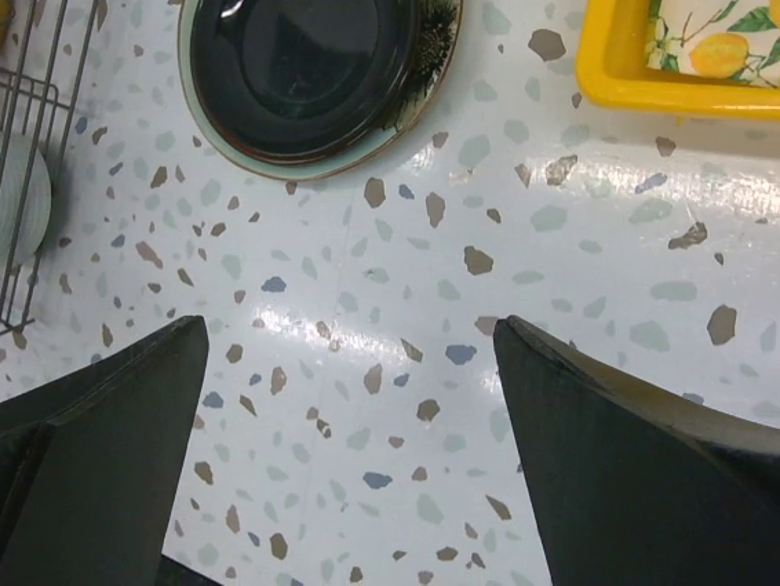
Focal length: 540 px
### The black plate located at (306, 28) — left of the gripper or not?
Yes.

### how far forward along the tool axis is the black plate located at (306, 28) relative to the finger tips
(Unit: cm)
24.5cm more.

